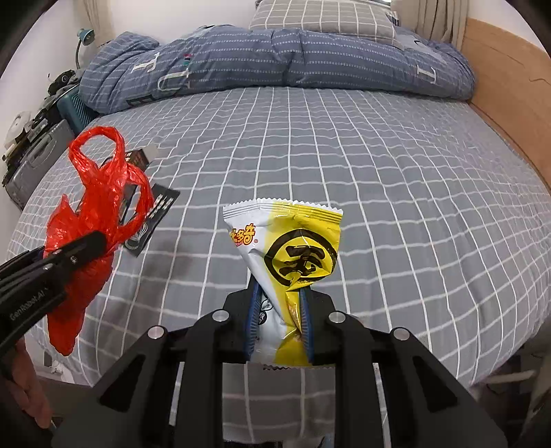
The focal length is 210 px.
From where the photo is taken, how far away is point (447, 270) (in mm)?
211

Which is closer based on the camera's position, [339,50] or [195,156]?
[195,156]

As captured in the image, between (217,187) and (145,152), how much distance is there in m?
0.190

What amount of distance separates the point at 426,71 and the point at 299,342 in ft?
3.206

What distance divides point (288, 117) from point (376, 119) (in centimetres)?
22.8

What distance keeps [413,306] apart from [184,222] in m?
0.300

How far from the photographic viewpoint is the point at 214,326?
0.068 m

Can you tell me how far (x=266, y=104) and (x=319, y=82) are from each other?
23.3cm

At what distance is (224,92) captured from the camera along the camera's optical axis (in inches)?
24.34

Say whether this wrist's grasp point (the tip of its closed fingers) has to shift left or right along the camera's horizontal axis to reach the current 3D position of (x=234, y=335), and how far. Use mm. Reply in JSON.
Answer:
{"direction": "left", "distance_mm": 18}

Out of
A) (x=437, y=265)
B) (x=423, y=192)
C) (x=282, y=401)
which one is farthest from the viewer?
(x=423, y=192)

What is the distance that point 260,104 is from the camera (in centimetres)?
52.7

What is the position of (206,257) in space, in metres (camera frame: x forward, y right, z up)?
(0.233, -0.086, -0.038)

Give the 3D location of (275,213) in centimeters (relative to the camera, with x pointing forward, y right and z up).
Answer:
(10.8, -0.3, 0.6)

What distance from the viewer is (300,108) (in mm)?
503

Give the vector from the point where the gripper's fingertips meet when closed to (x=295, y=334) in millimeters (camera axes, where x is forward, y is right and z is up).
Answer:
(-37, 6, -16)

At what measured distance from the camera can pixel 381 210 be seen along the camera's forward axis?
0.270 m

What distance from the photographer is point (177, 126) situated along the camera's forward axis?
46.7cm

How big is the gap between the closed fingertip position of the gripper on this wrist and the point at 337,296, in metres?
0.098

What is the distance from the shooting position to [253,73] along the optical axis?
0.572 meters

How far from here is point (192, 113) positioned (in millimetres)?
518

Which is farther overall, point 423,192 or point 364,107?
point 364,107

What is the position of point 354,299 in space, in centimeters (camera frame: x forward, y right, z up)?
(19.8, 7.5, -7.6)

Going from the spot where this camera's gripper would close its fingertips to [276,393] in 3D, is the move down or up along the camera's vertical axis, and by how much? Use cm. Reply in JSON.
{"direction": "down", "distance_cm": 10.9}

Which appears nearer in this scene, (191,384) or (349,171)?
(191,384)

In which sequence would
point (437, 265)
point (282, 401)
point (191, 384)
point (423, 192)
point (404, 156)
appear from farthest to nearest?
point (404, 156) → point (423, 192) → point (437, 265) → point (282, 401) → point (191, 384)

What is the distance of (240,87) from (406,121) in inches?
21.78
